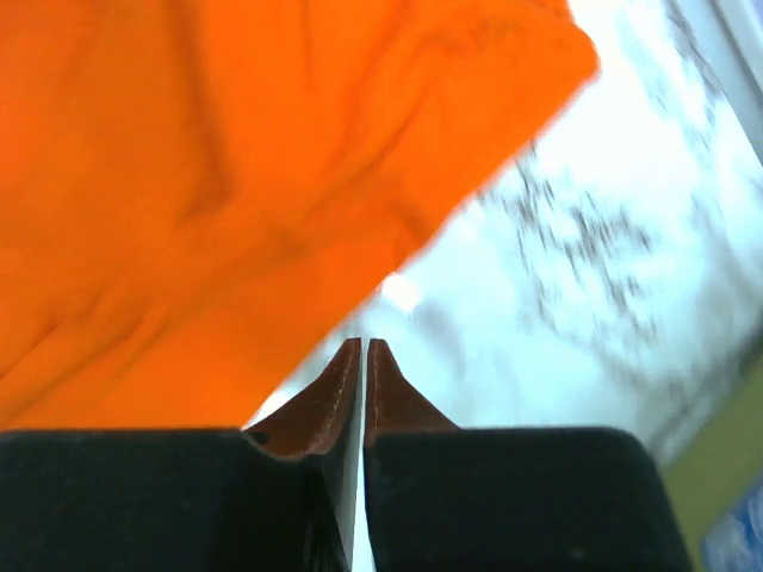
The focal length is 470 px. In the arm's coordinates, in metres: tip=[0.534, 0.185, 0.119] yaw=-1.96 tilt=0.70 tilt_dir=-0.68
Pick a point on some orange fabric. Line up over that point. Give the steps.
Orange fabric: at (223, 166)
Going straight down, the gripper lands at: (337, 305)
Gap right in the image: about -0.043 m
Gap up in the image: about 0.060 m
Image right, in the arm's axes = (cos(yaw), sin(yaw)) = (cos(-1.96), sin(-1.96)) = (-0.379, -0.925)
Image up, in the arm's axes = (-sin(yaw), cos(yaw)) = (0.925, -0.379)
Move = gap right * image right + gap up * image up = -0.043 * (-0.379, -0.925) + 0.060 * (0.925, -0.379) = (0.072, 0.017) m
Target = tip + move = (0.534, 0.185) + (0.072, 0.017) = (0.606, 0.202) m
Length of the move = sqrt(0.072^2 + 0.017^2) = 0.074 m
Lined up before moving (within 0.02 m)? 0.074 >= 0.02, so no
